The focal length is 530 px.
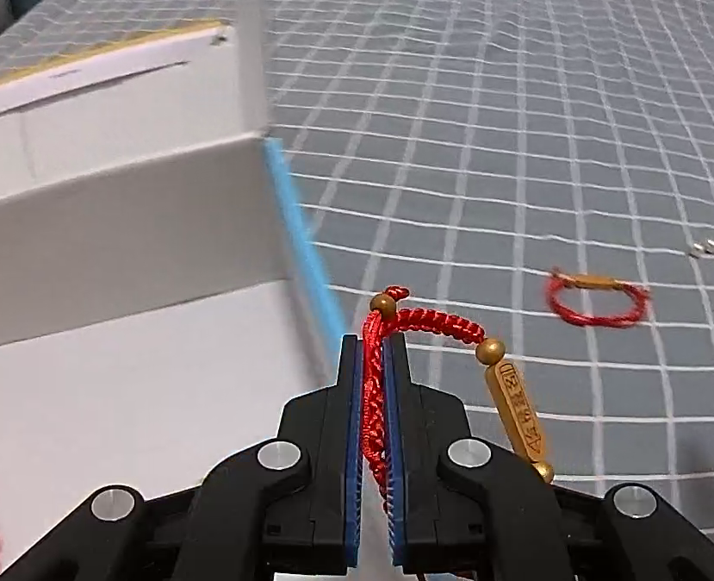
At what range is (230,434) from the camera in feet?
0.955

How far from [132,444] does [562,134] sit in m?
0.453

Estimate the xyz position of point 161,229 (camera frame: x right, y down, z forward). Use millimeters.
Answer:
(-113, -33, 291)

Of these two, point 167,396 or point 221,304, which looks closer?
point 167,396

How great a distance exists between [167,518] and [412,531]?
1.44 inches

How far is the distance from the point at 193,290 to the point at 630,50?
64.1 centimetres

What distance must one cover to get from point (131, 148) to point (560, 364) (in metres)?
0.406

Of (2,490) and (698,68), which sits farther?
(698,68)

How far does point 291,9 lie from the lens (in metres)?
0.678

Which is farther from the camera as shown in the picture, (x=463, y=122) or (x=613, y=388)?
(x=463, y=122)

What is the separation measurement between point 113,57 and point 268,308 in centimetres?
29.6

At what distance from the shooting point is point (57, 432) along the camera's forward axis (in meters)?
0.286

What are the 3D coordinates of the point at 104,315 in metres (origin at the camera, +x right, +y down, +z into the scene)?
(-0.171, 0.021, 0.332)

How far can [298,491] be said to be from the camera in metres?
0.077

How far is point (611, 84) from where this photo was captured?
544mm

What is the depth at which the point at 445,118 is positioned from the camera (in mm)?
491

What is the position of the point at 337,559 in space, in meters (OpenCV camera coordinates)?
(-0.003, 0.038, 0.068)

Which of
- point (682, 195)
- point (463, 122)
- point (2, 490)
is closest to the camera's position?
point (2, 490)

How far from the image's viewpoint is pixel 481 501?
7.2 cm

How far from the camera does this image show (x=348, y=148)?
458mm

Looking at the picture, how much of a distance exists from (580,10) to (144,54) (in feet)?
2.069

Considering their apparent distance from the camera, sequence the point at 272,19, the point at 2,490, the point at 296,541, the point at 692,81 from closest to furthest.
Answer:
the point at 296,541
the point at 2,490
the point at 692,81
the point at 272,19

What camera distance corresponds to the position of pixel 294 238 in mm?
228
